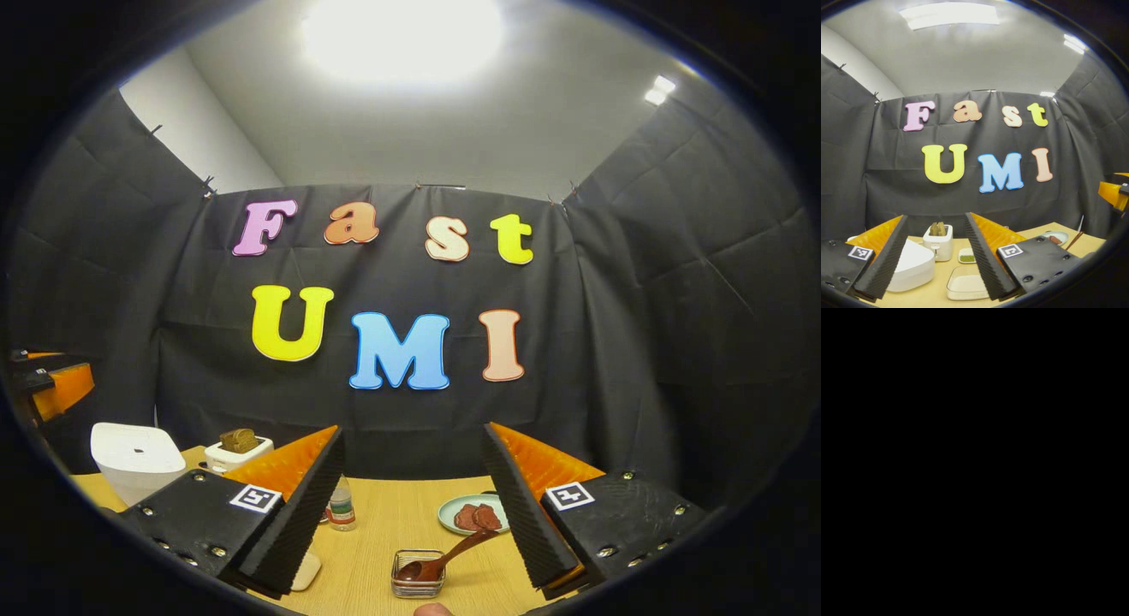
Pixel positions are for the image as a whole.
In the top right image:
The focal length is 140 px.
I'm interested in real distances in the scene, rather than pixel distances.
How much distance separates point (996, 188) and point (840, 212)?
1225 millimetres

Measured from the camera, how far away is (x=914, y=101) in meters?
1.257

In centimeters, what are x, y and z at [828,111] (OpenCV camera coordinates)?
(-105.6, -40.3, 52.8)

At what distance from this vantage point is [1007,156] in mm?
1088

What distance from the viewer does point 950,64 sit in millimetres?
2089

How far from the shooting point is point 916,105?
1.230 m

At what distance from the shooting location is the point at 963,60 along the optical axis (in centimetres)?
197.8

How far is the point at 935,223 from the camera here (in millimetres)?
666

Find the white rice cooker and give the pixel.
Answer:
(914, 267)

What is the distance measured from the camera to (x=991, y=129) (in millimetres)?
1151

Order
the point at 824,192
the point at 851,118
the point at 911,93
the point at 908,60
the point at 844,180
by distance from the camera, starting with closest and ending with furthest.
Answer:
the point at 824,192, the point at 844,180, the point at 851,118, the point at 908,60, the point at 911,93

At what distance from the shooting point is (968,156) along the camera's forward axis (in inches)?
41.92

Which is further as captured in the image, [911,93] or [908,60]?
[911,93]

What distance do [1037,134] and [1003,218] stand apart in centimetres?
84.7

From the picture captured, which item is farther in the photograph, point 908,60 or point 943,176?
point 908,60

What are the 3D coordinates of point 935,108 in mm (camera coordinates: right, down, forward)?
(-360, -516, 1228)

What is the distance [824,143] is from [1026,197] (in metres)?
1.607

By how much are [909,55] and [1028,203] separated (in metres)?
3.149
